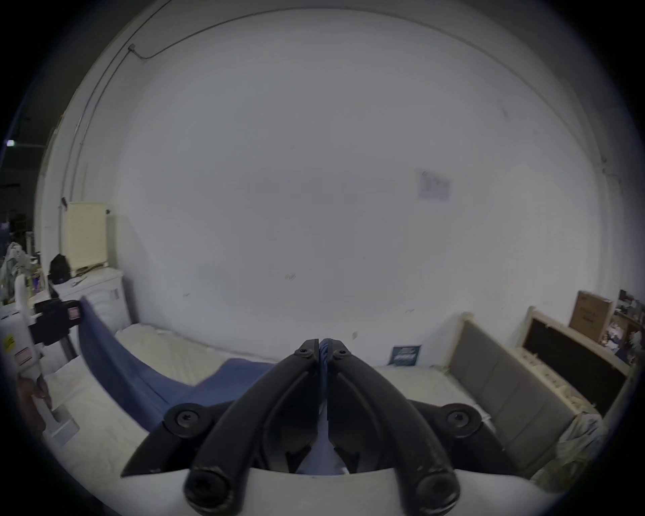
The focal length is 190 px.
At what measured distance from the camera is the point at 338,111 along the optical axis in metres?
0.77

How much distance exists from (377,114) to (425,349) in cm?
129.5

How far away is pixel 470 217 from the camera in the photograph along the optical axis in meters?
0.81

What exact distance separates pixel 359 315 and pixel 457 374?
632 millimetres

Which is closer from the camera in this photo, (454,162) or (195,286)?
(454,162)

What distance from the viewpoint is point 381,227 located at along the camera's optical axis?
844mm

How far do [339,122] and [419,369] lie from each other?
1347mm

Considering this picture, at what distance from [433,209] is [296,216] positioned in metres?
0.67

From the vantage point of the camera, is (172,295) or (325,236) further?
(172,295)

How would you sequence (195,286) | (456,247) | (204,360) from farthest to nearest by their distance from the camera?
(195,286)
(456,247)
(204,360)

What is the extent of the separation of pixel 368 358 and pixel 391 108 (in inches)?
52.98

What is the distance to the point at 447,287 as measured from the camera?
2.832ft

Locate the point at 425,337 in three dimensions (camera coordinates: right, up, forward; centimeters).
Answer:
(57.0, -43.6, 90.3)

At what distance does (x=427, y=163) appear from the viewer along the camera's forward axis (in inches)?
31.08

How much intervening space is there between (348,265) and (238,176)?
0.69 metres

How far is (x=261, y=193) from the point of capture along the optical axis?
0.84 m

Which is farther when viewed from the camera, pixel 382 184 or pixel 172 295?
pixel 172 295

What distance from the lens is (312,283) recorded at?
0.89 metres

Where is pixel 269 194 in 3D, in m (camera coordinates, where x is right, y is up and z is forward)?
(-0.248, 0.297, 0.839)

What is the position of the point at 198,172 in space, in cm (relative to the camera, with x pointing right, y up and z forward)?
(-67.9, 47.0, 83.2)

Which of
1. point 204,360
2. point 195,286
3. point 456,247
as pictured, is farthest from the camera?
point 195,286

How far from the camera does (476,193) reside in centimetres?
79.0

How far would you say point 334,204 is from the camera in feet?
2.75
